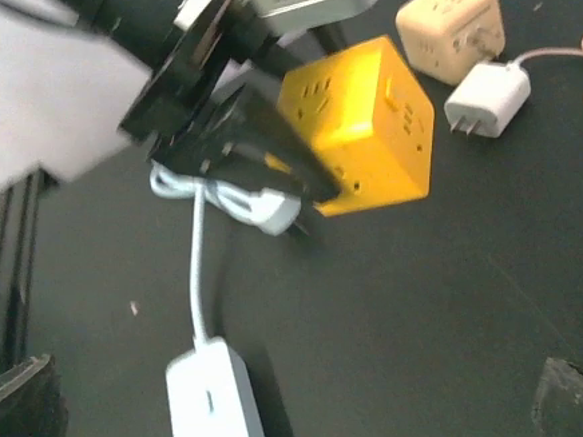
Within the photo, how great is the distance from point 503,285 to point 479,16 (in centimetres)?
20.8

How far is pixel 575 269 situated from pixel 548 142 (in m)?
0.099

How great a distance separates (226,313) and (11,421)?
0.294 metres

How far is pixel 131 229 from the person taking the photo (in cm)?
48.7

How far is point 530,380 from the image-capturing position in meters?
0.256

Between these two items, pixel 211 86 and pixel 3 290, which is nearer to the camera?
pixel 211 86

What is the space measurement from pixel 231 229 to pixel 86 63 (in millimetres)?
325

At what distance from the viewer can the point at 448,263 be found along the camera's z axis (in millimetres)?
317

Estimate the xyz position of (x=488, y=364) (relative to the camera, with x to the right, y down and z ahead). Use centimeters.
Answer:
(10.1, 7.4, 26.9)

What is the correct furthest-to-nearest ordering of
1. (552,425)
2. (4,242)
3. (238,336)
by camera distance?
(4,242) > (238,336) > (552,425)

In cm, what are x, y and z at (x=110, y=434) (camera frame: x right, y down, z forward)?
(-12.0, 14.3, 34.6)

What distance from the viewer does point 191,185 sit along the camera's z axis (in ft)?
1.538

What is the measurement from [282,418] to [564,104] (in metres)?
0.276

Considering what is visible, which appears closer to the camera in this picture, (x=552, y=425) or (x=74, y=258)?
(x=552, y=425)

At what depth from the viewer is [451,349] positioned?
0.283 m

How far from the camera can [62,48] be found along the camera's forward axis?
1.923ft

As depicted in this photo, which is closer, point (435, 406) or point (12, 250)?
point (435, 406)

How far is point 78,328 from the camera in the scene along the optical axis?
1.410ft

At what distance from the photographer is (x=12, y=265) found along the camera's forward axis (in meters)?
0.530

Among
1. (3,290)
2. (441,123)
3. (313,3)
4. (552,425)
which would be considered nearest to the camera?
(552,425)

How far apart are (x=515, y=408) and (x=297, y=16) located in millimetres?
204

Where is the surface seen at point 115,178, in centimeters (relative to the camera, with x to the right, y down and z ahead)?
(-19.0, -4.3, 56.2)

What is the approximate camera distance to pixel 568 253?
0.944 ft
